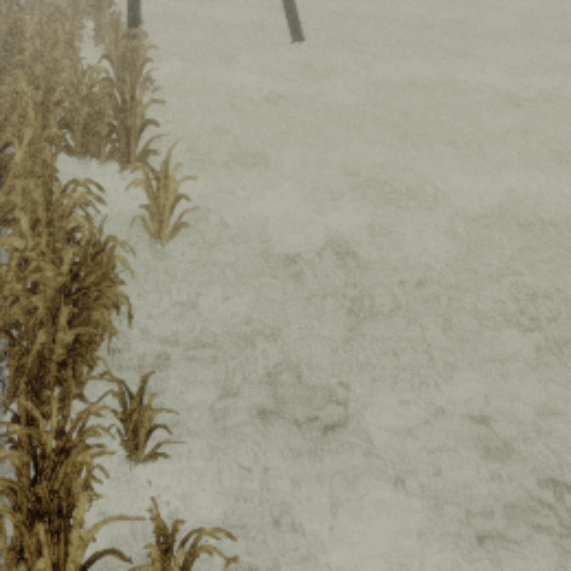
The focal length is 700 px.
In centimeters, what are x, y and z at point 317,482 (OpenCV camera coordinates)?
(21, 163, 660)

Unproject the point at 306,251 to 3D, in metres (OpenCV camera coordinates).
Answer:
(0.23, -0.49, 9.50)

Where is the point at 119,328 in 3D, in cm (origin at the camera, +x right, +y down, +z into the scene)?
(-186, 46, 782)

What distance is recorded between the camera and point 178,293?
333 inches

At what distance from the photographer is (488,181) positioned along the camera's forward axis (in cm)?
1163

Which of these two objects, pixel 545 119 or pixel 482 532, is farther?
pixel 545 119

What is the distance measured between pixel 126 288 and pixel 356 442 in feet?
10.4

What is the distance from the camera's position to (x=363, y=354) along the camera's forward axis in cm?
801

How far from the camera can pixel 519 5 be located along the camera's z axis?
20709 millimetres

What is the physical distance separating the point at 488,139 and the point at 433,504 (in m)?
8.06

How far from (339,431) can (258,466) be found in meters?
0.90

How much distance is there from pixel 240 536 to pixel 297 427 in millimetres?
1297

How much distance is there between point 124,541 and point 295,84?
35.8 ft

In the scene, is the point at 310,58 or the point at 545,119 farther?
the point at 310,58

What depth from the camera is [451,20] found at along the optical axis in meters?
19.2

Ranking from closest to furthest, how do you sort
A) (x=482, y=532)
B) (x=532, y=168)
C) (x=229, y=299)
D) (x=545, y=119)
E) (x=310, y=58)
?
(x=482, y=532), (x=229, y=299), (x=532, y=168), (x=545, y=119), (x=310, y=58)

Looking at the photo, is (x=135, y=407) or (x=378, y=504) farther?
(x=378, y=504)

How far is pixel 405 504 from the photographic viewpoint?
6.56 m

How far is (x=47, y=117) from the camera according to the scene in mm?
8808

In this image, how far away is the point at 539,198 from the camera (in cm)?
1131

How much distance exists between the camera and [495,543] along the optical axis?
640 cm

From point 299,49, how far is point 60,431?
12.8 meters

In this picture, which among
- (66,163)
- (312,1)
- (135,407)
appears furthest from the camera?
(312,1)
